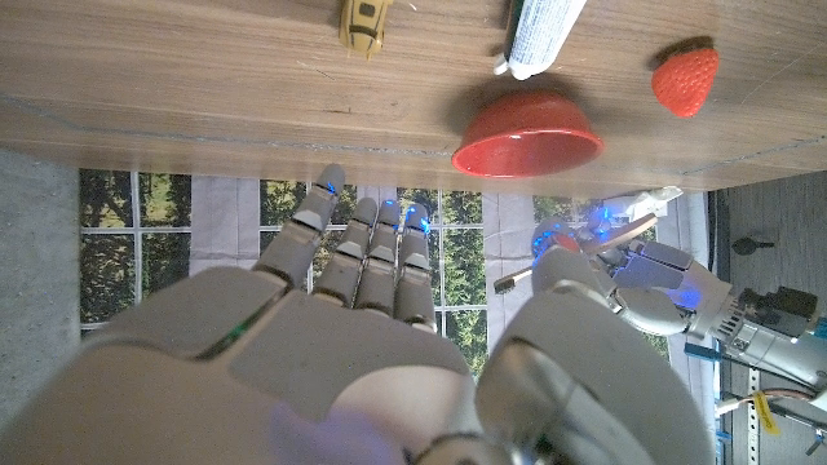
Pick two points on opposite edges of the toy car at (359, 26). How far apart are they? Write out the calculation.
Physical span ≈ 2.9 cm
Opposite edges: (340, 24), (382, 30)
Span in the image = √((382 − 340)² + (30 − 24)²) = 42 px
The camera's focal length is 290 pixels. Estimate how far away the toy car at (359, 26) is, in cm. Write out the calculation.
Depth = focal length × physical span ÷ span in the image = 290 × 2.9 ÷ 42 = 20.0 cm
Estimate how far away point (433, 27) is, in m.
0.219
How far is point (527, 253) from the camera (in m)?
0.788
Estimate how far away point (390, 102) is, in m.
0.330
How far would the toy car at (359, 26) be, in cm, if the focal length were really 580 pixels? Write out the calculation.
Depth = focal length × physical span ÷ span in the image = 580 × 2.9 ÷ 42 = 40.0 cm
